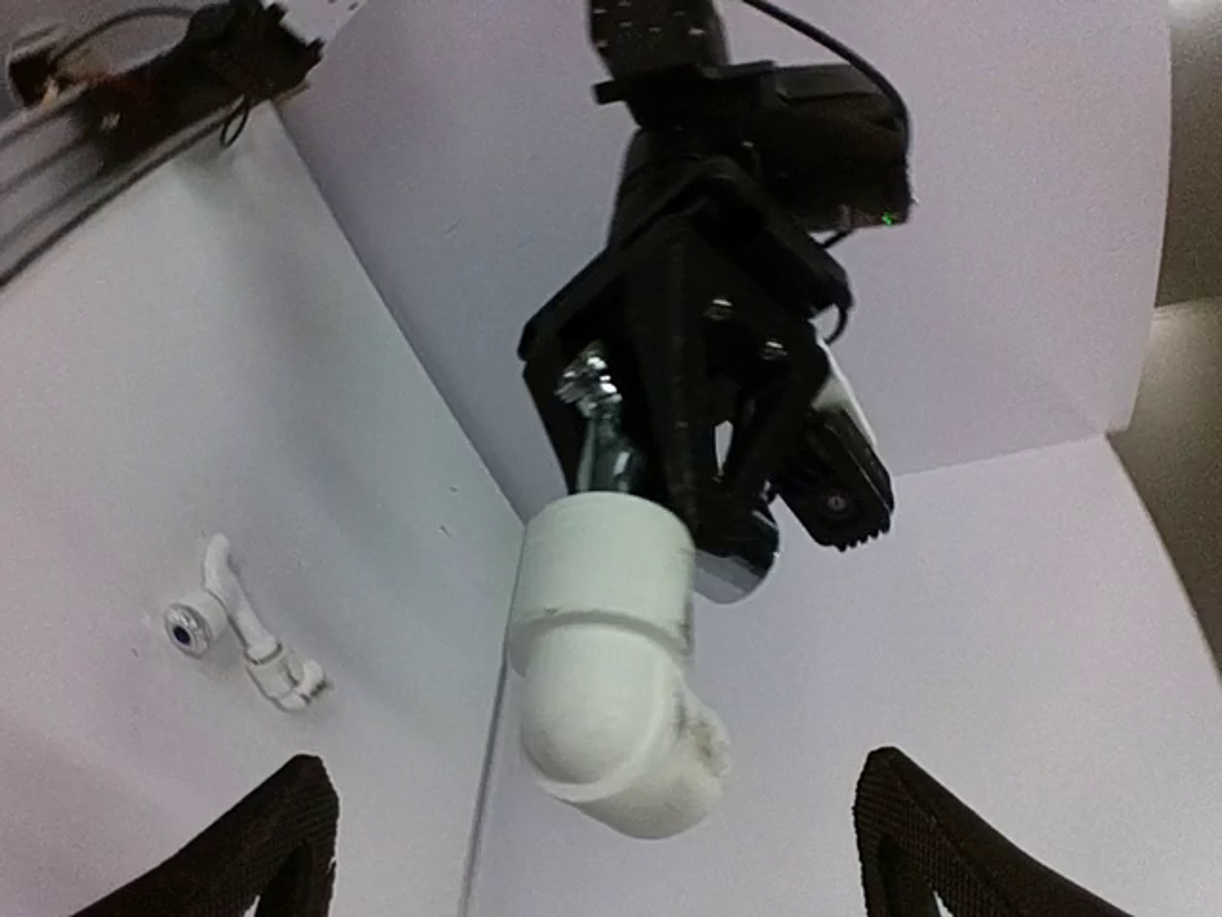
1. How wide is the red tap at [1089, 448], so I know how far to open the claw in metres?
I can't see the red tap here.
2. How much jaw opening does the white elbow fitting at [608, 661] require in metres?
about 0.029 m
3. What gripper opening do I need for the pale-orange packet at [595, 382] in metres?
This photo doesn't show any pale-orange packet.
